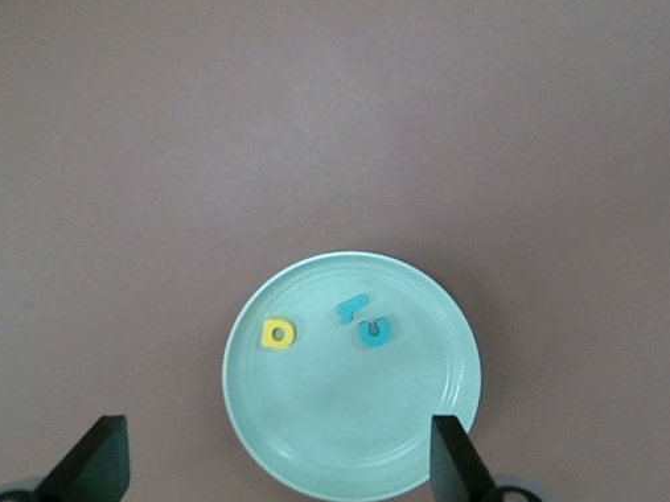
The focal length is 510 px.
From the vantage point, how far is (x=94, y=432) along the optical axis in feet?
0.446

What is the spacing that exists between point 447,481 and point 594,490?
374mm

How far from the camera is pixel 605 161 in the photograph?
0.405 m

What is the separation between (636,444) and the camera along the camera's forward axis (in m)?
0.426

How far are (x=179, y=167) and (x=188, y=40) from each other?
10.1cm

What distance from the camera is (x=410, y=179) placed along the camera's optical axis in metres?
0.407

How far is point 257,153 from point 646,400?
1.215 feet

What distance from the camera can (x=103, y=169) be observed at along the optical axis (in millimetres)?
408

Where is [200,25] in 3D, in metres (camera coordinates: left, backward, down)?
(0.107, -0.396, -0.179)

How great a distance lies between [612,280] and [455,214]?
0.135 m

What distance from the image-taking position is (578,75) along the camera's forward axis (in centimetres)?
39.8

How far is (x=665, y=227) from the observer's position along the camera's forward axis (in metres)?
0.409

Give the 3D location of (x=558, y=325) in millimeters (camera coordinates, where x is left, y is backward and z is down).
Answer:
(-178, -418, 59)

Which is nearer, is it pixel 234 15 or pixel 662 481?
pixel 234 15

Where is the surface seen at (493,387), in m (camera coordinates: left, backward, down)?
(-0.128, -0.423, 0.111)

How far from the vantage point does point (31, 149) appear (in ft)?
1.335

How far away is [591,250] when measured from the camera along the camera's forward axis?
0.411m

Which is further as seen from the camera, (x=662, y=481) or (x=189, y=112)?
(x=662, y=481)

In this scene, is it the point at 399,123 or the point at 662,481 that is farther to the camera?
the point at 662,481

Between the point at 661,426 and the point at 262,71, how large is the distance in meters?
0.428

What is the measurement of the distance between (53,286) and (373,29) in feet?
1.098
